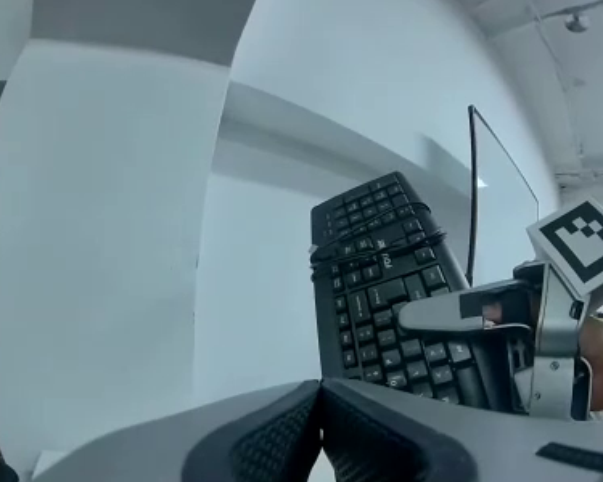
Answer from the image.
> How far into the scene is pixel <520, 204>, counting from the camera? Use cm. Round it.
It's roughly 93 centimeters from the lens.
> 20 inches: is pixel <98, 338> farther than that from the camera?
no
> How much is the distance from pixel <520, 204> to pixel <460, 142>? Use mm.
About 467 millimeters.
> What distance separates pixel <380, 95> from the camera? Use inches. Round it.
25 inches from the camera.
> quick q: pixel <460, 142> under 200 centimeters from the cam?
yes
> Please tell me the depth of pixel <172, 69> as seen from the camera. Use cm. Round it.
That's 36 centimeters.
